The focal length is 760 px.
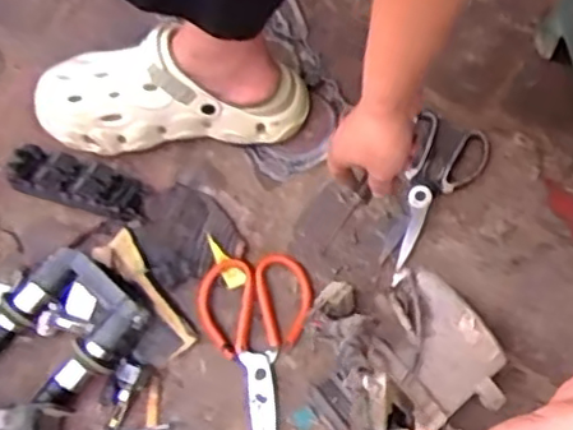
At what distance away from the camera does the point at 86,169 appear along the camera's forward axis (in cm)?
83.3

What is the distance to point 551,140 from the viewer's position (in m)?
0.812

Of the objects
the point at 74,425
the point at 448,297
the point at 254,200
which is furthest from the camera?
the point at 254,200

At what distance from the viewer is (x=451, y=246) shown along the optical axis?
31.14 inches

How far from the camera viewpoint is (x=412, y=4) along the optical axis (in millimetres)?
471

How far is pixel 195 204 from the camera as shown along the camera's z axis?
2.744 feet

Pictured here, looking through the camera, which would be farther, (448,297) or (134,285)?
(134,285)

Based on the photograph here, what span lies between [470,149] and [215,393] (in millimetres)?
363

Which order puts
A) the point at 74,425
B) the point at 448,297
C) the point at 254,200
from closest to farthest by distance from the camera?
the point at 448,297
the point at 74,425
the point at 254,200

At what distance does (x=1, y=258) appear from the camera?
2.795ft

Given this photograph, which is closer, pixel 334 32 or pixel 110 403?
pixel 110 403

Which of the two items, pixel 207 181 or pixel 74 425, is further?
pixel 207 181

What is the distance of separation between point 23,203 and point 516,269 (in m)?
0.519

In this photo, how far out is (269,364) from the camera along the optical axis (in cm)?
76.1

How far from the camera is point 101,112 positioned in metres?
0.796

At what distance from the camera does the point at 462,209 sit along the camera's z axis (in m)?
0.798

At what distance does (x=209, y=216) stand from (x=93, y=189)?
115 millimetres

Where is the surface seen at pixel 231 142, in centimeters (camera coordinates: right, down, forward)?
(-5.6, -7.9, 85.2)

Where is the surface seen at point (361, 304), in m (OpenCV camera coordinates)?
(0.077, 0.090, 0.769)

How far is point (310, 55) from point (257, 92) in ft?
0.324

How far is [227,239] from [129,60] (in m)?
0.201

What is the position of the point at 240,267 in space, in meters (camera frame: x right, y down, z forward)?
(-0.043, 0.053, 0.798)

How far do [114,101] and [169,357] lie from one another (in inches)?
10.15
